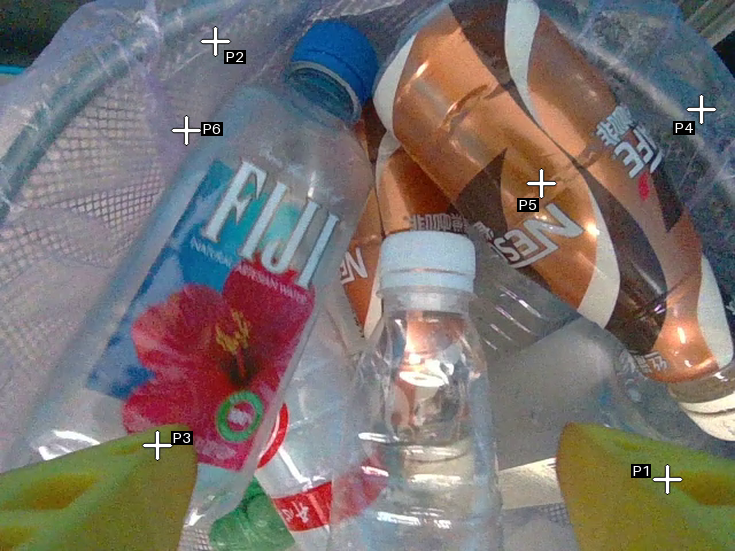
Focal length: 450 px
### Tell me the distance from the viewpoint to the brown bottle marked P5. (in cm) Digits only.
12.8

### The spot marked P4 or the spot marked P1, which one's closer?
spot marked P1

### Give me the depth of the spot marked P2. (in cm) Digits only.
14.5

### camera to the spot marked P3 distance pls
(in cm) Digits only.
7.9

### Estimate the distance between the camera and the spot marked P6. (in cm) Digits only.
16.4

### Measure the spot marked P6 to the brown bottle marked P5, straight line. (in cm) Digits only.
12.5

